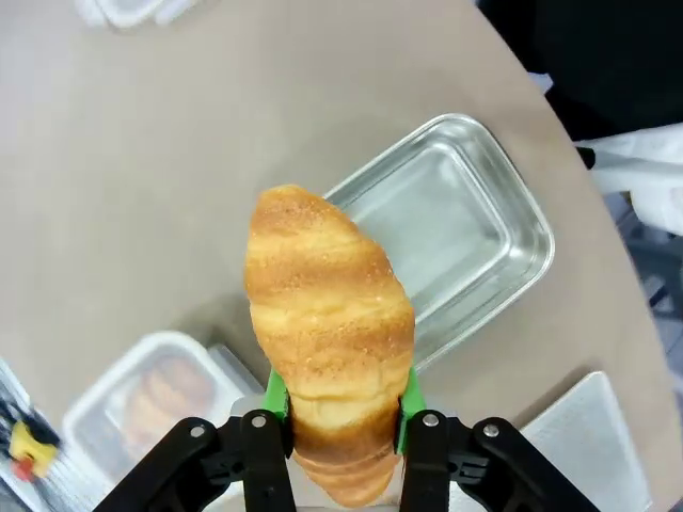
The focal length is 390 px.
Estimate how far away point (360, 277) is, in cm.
11.2
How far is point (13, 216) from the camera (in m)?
0.288
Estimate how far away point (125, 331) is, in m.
0.305
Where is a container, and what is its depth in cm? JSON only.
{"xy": [461, 228], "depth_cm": 28.4}
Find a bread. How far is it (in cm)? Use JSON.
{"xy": [333, 317], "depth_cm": 10.7}
